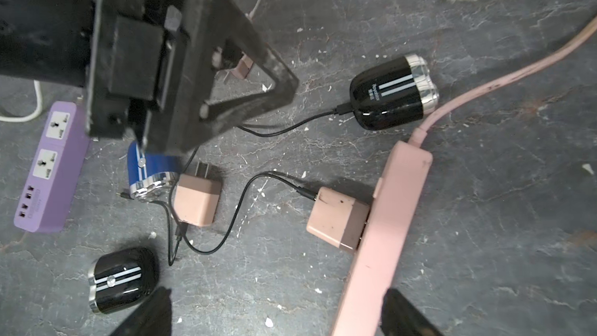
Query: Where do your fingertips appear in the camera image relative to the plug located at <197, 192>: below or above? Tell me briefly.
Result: In the camera image, the fingertips are below the plug located at <197, 192>.
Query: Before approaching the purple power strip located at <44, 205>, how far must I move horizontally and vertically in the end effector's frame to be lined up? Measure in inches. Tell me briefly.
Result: The gripper should go 11.5 inches left and 4.6 inches down.
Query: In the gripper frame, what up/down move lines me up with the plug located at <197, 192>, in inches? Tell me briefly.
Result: Move 2.9 inches down.
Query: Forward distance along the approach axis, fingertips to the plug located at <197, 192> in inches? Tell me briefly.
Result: Still 6.4 inches.
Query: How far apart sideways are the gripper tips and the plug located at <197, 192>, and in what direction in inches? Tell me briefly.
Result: It's 3.4 inches left.
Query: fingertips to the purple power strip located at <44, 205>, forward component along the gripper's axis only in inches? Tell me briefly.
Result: 7.8 inches along the approach axis.
